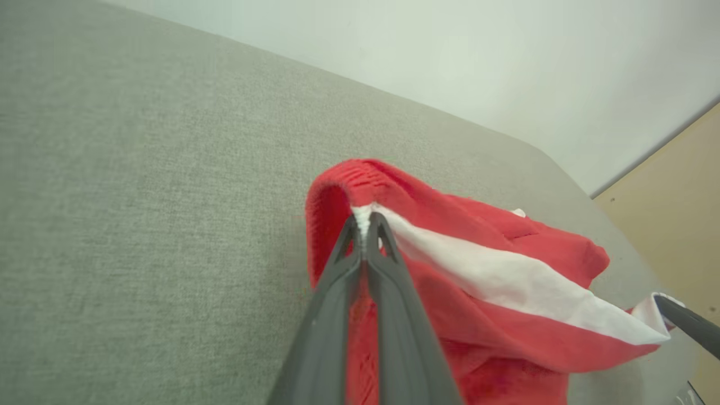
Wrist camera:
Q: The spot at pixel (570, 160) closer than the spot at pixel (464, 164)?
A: Nope
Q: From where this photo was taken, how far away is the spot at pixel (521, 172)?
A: Approximately 419 mm
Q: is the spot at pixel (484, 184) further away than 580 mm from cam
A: Nope
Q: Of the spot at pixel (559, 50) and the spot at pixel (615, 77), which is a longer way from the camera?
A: The spot at pixel (615, 77)
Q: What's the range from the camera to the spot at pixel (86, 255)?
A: Approximately 120 mm
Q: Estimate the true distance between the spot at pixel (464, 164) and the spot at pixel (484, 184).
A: Approximately 35 mm
